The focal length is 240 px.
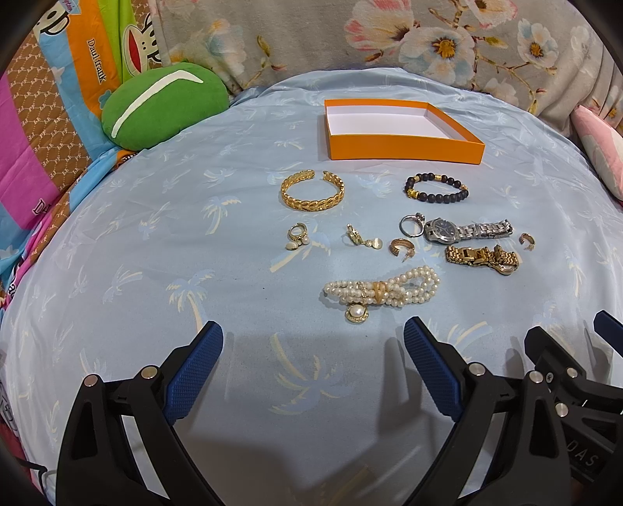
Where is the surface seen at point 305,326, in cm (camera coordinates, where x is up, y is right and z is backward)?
(-4.2, -0.4, -13.2)

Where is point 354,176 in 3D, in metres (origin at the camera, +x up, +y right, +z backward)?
(0.078, 0.043, -0.234)

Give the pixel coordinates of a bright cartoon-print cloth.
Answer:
(50, 96)

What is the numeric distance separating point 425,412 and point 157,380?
0.12 meters

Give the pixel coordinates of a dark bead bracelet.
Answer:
(435, 189)

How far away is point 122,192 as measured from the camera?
11.87 inches

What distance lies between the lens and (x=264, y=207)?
21.2cm

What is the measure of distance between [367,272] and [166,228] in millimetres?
195

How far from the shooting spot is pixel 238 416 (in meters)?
0.10

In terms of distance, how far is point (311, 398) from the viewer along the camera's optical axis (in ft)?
0.34

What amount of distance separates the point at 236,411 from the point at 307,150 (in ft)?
0.96

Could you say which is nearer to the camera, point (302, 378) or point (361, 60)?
point (302, 378)

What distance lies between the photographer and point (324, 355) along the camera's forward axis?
0.12 meters

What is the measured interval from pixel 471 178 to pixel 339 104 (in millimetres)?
275

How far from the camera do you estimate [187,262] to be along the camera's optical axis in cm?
17.5

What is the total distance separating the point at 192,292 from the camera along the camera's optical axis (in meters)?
0.15

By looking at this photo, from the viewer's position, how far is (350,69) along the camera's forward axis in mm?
490

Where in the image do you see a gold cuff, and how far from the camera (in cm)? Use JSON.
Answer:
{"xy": [312, 189], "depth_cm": 22.2}

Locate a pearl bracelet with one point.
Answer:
(382, 290)

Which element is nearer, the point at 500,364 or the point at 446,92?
the point at 500,364

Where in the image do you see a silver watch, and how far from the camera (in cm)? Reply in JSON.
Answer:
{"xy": [467, 230], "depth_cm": 16.6}

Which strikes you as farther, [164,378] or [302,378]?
[302,378]

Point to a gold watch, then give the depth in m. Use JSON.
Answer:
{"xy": [482, 257], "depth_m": 0.143}
